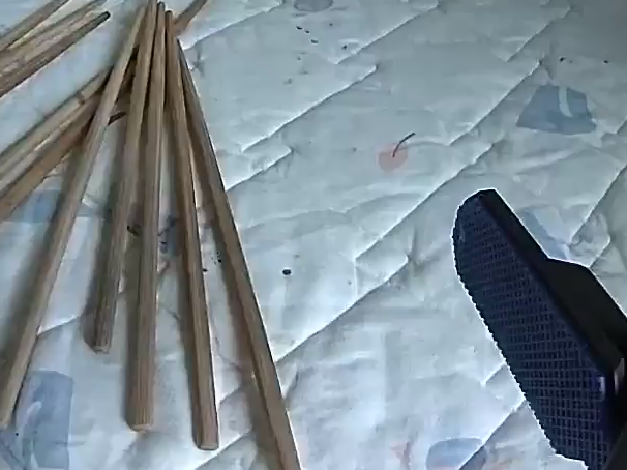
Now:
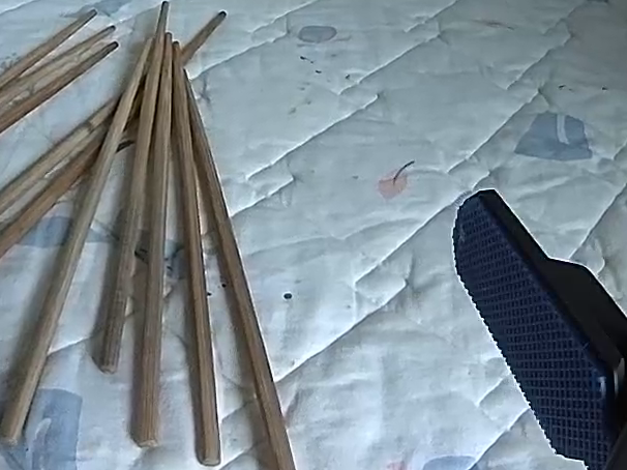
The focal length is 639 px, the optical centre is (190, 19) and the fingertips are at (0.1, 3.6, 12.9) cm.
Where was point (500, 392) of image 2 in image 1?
[506, 371]
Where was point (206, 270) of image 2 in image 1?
[201, 245]
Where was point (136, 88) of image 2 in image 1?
[127, 60]
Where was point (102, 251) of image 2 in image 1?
[94, 225]
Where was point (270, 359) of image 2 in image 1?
[269, 339]
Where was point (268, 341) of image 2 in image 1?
[267, 319]
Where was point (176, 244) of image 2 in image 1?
[170, 218]
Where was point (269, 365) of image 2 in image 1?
[269, 345]
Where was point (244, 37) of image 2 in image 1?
[239, 7]
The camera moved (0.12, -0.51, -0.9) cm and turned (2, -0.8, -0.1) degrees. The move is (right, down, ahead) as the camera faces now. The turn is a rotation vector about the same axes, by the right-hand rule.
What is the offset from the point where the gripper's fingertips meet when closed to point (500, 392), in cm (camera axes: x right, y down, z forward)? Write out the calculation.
Match in image 1: (506, 371)
Lens distortion: too large to triangulate
Depth ≈ 18.5 cm
Right of the camera ≈ 11.4 cm
Down from the camera ≈ 13.7 cm
From the fingertips = (right, down, depth) − fingertips = (11.4, 13.7, 18.5) − (0.1, 3.6, 12.9) = (11.3, 10.1, 5.6) cm
Is that point where the fingertips would close? no
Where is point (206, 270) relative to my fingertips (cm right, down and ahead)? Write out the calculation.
Match in image 1: (201, 245)
Lens distortion: too large to triangulate
Depth ≈ 24.8 cm
Right of the camera ≈ 0.6 cm
Down from the camera ≈ 10.3 cm
From the fingertips = (right, down, depth) − fingertips = (0.6, 10.3, 24.8) − (0.1, 3.6, 12.9) = (0.5, 6.7, 11.9) cm
Is that point where the fingertips would close? no
